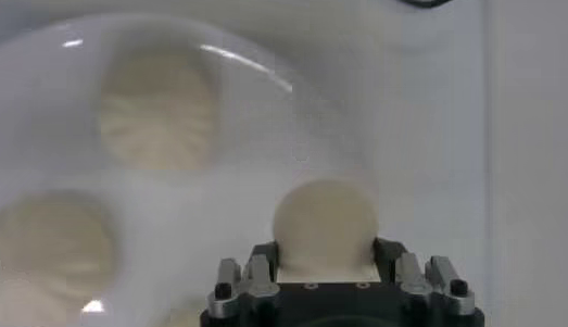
the surface at (46, 14) distance to camera:
254 mm
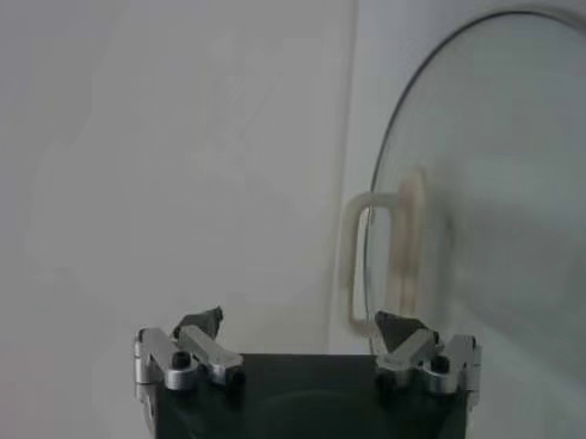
the surface at (346, 370) distance to camera:
158 mm
